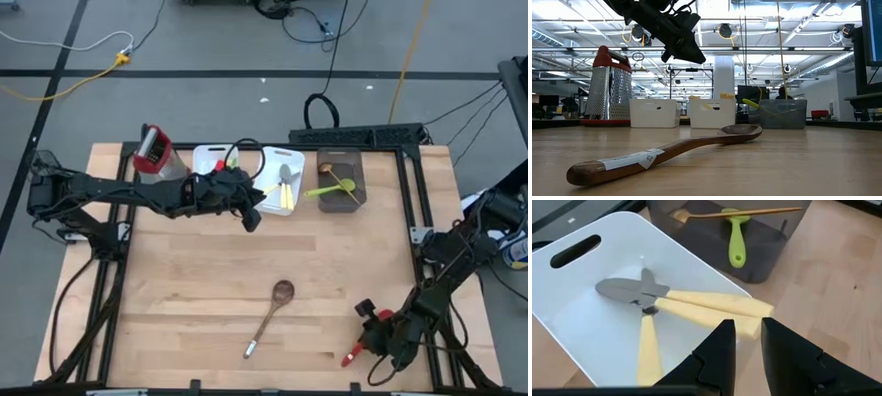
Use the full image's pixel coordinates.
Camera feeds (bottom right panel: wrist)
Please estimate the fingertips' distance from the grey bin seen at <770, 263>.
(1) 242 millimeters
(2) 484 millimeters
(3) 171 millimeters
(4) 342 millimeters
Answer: (1) 242 millimeters
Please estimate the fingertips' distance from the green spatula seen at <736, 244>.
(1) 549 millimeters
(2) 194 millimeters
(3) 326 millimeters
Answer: (2) 194 millimeters
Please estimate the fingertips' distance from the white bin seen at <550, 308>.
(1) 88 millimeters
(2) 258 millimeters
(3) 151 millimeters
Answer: (2) 258 millimeters
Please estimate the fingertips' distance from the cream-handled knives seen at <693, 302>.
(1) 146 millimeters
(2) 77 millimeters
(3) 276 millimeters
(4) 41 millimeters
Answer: (1) 146 millimeters
